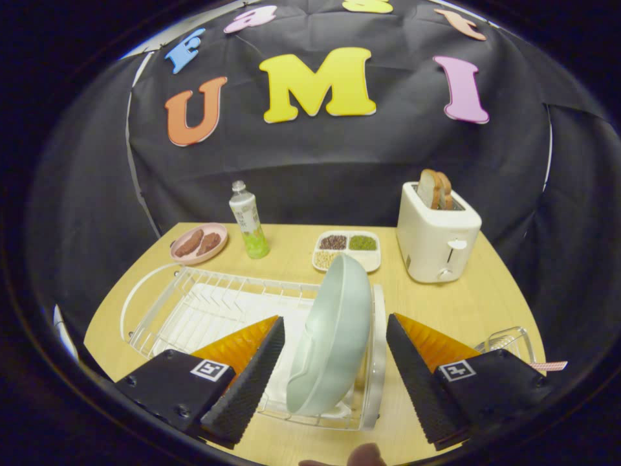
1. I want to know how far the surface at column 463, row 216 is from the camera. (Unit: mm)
Around 297 mm.
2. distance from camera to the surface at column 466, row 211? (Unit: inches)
Looks like 12.0 in.
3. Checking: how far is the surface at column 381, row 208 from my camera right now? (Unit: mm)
The camera is 626 mm from the surface at column 381, row 208.
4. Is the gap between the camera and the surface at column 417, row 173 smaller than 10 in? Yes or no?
No
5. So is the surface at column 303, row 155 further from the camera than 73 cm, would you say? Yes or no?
No
